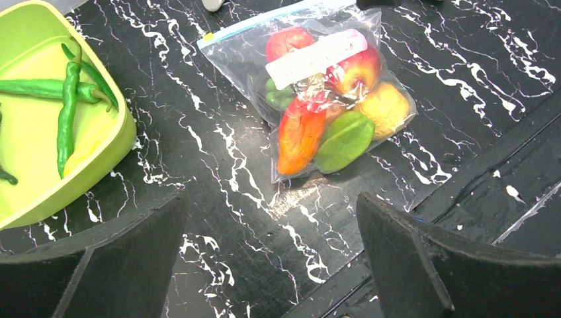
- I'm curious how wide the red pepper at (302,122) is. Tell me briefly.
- About 5.2cm, judging by the image.
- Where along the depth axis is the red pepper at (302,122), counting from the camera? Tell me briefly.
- Roughly 34.8cm from the viewpoint.
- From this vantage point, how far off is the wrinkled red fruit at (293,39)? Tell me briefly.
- About 37.5cm.
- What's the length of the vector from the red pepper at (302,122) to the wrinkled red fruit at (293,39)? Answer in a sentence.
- The distance is about 11.7cm.
